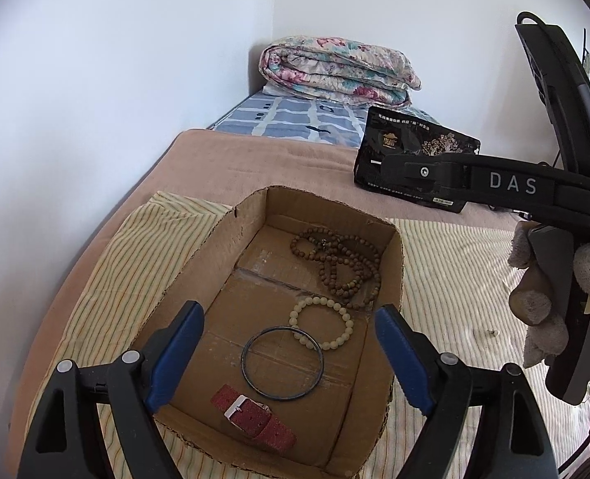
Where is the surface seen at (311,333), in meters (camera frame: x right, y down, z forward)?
(0.016, 0.089, 0.229)

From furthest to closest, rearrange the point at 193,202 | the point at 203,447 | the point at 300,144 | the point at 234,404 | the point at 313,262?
the point at 300,144, the point at 193,202, the point at 313,262, the point at 234,404, the point at 203,447

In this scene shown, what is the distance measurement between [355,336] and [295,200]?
0.167 meters

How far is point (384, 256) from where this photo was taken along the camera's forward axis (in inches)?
11.08

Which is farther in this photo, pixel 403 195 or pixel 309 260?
pixel 403 195

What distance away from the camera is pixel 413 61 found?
1.198m

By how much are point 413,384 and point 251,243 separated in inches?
9.90

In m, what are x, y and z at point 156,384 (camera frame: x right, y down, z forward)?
(-0.042, 0.045, 0.060)

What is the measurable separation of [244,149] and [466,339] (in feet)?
1.697

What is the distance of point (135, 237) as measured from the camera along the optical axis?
289mm

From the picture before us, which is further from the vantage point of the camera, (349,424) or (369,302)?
(369,302)

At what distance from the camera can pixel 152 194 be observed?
1.194ft

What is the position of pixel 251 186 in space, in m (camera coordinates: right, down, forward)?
(-0.072, -0.088, 0.409)

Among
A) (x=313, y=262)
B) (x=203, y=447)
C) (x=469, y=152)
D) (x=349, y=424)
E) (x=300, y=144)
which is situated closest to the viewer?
(x=203, y=447)

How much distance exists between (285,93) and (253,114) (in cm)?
33.9

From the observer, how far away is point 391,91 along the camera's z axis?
3.257 ft

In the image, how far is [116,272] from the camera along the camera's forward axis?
0.245m

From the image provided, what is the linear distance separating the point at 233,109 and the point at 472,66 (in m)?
1.630

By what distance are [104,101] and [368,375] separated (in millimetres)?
473

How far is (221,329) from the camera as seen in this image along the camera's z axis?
22.0cm

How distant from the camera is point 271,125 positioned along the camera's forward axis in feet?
2.315

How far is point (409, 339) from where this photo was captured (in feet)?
0.272

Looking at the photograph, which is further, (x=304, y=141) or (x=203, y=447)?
(x=304, y=141)
